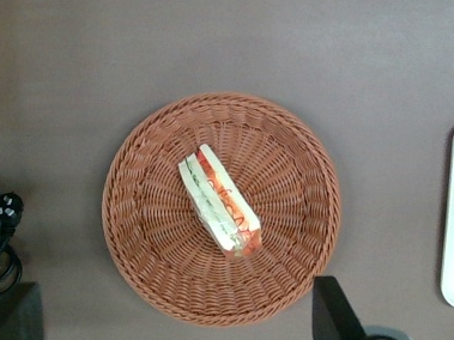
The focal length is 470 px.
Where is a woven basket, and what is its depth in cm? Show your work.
Pixel: (164, 252)
Edges: (102, 209), (339, 209)
Span in the image = 339 - 102 = 237 px
Actual span ~ 29.1 cm
Distance from the camera = focal length * actual span / span in the image = 470 * 29.1 / 237 = 57.7 cm
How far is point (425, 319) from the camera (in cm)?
64.4
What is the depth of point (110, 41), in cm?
60.0
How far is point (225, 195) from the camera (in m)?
0.53
